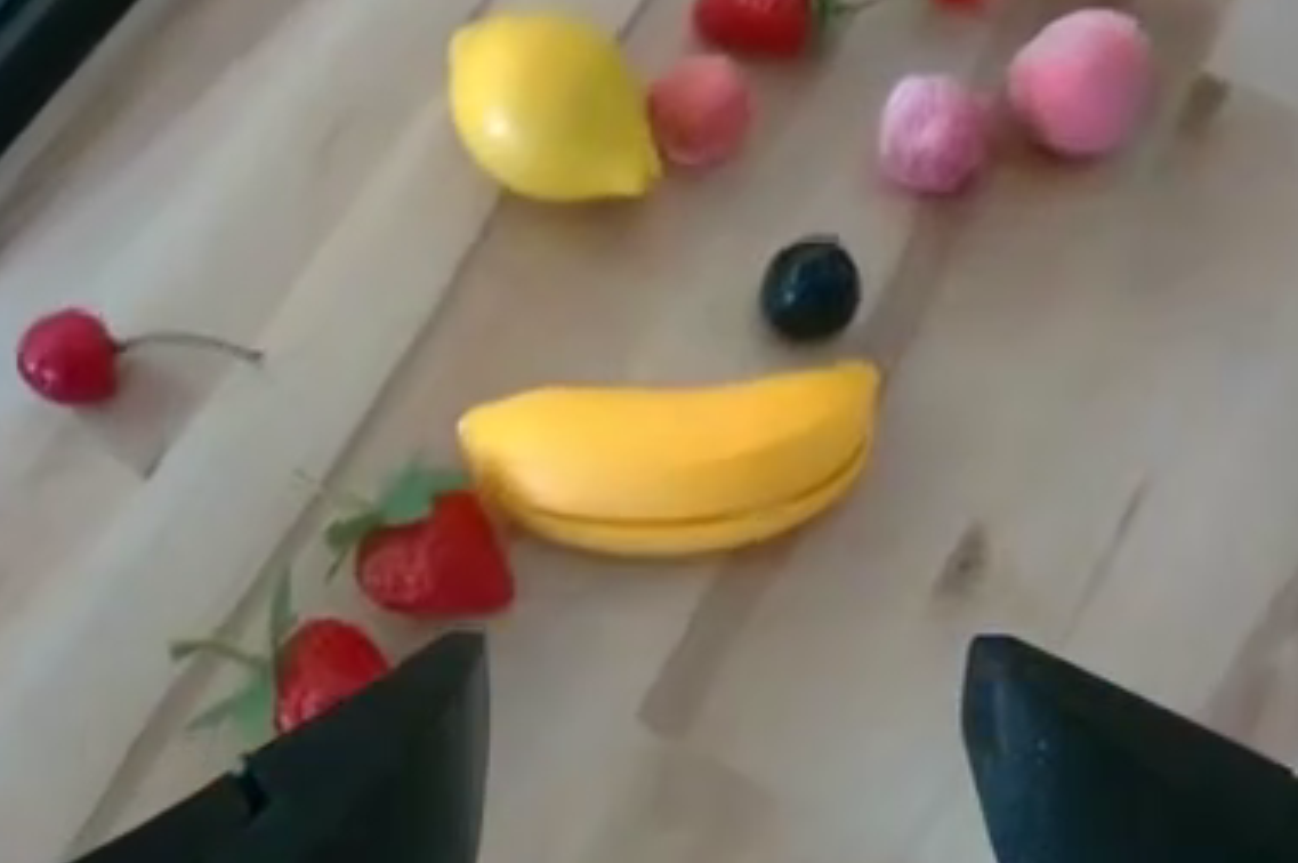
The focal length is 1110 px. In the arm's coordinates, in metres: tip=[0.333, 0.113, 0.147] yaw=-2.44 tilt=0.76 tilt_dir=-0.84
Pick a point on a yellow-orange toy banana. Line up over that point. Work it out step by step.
Yellow-orange toy banana: at (672, 450)
Where the gripper would land: (702, 838)
Error right in the image: about -0.005 m
Error up in the image: about 0.075 m
Image right, in the arm's axes = (cos(yaw), sin(yaw)) = (cos(-2.44), sin(-2.44)) = (-0.764, -0.645)
Image up, in the arm's axes = (-sin(yaw), cos(yaw)) = (0.645, -0.764)
Move = error right * image right + error up * image up = -0.005 * (-0.764, -0.645) + 0.075 * (0.645, -0.764) = (0.052, -0.054) m
Target = tip + move = (0.333, 0.113) + (0.052, -0.054) = (0.385, 0.059) m
Length of the move = sqrt(0.052^2 + (-0.054)^2) = 0.075 m
Lined up before the move (within 0.02 m)? 0.075 >= 0.02, so no
